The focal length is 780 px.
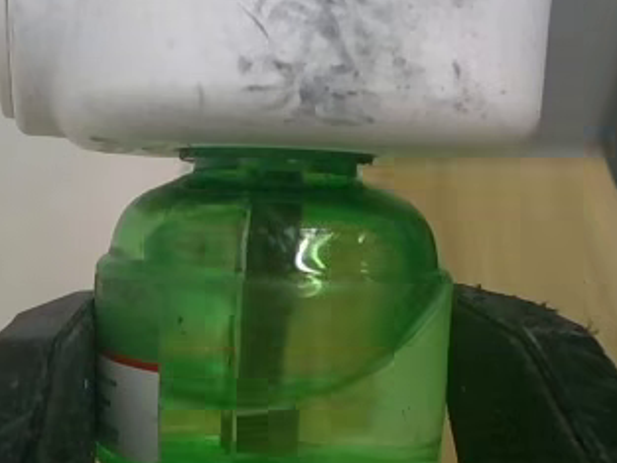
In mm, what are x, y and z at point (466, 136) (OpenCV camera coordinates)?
(14, -8, 72)

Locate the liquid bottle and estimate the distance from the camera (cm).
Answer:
(269, 341), 7.9 cm

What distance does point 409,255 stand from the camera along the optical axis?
0.085 m

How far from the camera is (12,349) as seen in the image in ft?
0.251

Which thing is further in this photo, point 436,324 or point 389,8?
point 436,324

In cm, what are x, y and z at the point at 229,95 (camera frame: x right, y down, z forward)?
(-0.7, -1.1, 6.4)

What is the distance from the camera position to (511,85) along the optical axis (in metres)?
0.073

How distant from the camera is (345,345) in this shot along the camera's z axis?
0.265ft

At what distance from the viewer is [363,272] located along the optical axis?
0.265 ft

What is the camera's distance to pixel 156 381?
0.266 feet

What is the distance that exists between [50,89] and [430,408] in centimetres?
5.3

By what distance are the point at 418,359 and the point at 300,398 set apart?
0.55 inches

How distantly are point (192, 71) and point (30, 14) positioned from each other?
17 millimetres

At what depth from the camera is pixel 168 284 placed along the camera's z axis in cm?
8.0

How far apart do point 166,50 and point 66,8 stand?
0.012 m

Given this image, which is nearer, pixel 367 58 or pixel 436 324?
pixel 367 58

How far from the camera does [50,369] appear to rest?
74mm
